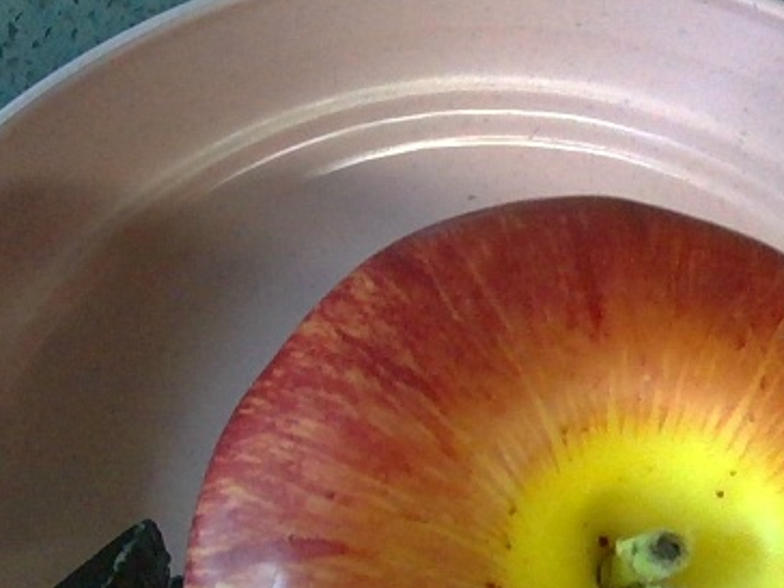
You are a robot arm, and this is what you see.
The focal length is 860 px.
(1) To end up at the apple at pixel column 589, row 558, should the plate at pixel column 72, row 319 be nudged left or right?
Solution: right
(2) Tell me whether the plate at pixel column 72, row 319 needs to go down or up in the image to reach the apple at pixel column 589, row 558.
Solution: down
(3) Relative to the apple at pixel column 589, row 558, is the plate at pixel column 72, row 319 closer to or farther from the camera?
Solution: farther
